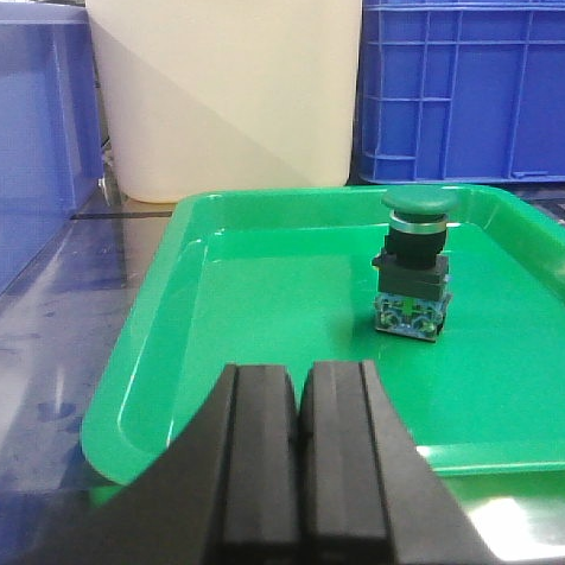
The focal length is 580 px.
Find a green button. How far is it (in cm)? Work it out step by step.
Location: (407, 200)
Edge pixels: (382, 200), (457, 200)
Size in the image = 457 − 382 = 75 px
Actual size ≈ 3.5 cm
Depth = focal length × actual size ÷ size in the image = 580 × 3.5 ÷ 75 = 27.1 cm
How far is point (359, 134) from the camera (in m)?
0.59
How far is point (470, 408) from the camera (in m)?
0.25
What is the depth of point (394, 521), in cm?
6.9
